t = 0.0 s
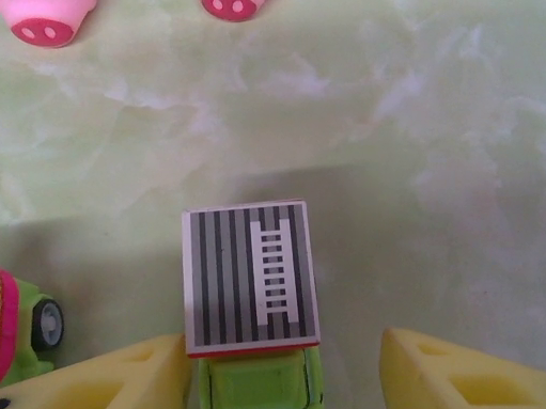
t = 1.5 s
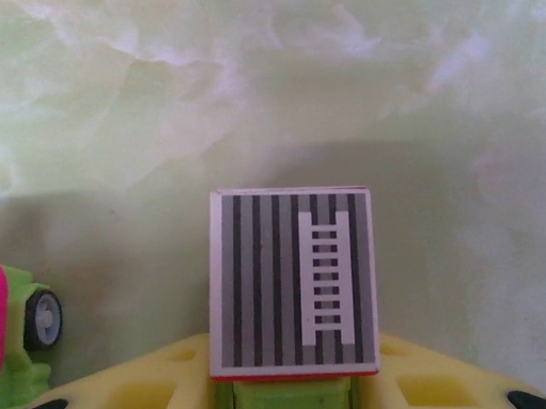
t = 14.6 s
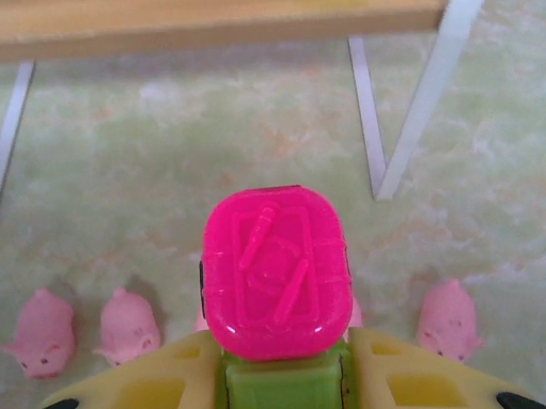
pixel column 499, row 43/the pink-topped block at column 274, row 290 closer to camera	the pink-topped block at column 274, row 290
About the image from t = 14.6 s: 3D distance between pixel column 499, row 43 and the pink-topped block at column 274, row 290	365 millimetres
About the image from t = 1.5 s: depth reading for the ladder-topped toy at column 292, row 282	66 millimetres
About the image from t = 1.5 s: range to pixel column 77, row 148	106 millimetres
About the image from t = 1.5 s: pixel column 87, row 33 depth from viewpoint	112 millimetres
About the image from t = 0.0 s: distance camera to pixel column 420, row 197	125 millimetres
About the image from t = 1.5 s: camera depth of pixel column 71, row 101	108 millimetres
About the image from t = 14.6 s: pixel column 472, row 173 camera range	293 millimetres
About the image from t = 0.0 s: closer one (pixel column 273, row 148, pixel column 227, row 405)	pixel column 227, row 405
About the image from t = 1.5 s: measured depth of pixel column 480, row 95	111 millimetres
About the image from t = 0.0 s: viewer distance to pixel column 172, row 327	116 millimetres
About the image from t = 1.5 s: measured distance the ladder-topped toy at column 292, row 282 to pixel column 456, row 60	85 millimetres
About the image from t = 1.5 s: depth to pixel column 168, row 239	103 millimetres
